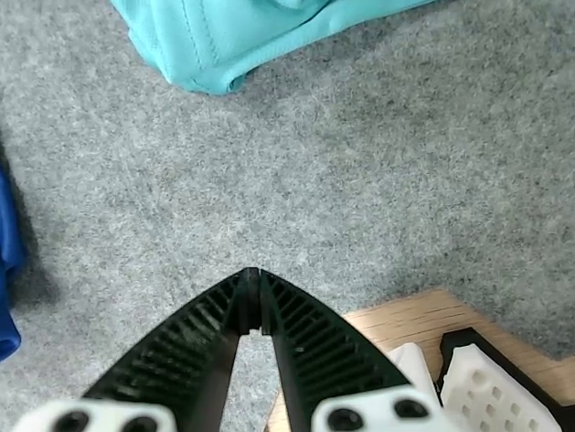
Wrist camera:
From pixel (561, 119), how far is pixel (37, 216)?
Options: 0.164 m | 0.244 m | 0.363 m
0.244 m
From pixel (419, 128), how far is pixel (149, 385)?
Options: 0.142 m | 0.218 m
0.142 m
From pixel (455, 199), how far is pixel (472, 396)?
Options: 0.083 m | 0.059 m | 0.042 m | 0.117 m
0.083 m
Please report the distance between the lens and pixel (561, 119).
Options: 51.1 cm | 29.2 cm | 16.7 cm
16.7 cm
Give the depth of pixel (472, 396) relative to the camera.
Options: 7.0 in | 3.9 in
7.0 in
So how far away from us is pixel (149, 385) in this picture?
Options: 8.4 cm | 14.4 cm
8.4 cm
